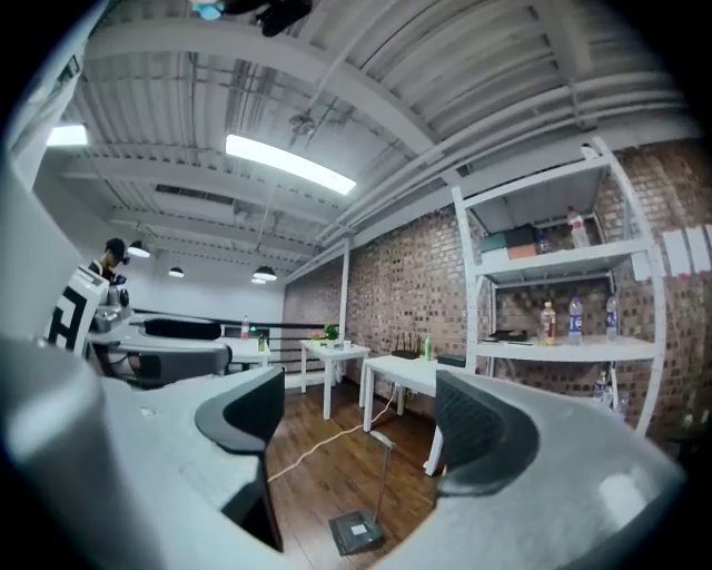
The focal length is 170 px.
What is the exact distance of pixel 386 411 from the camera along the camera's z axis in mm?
1711

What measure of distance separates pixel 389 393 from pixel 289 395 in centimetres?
131.7

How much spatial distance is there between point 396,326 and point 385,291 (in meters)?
0.50

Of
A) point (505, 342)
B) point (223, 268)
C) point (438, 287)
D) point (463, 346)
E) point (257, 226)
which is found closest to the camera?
point (505, 342)

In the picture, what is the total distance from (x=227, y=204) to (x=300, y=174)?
1658 mm

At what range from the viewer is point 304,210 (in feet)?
7.76

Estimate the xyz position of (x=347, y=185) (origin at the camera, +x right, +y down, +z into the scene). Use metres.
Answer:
(-0.093, -0.957, 1.466)

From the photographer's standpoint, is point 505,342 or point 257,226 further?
point 257,226

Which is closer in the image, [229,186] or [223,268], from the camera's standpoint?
[229,186]

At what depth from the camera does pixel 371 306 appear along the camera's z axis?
2.40m

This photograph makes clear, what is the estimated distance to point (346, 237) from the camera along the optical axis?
2895mm

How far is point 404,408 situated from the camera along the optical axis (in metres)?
1.64

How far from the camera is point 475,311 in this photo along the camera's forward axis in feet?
2.51

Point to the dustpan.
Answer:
(357, 532)

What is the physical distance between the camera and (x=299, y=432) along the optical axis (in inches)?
48.62

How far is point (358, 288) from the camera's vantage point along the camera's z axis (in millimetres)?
2709

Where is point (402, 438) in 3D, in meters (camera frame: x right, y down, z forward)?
(0.417, 1.422, 1.218)

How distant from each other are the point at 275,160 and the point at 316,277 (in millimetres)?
3229
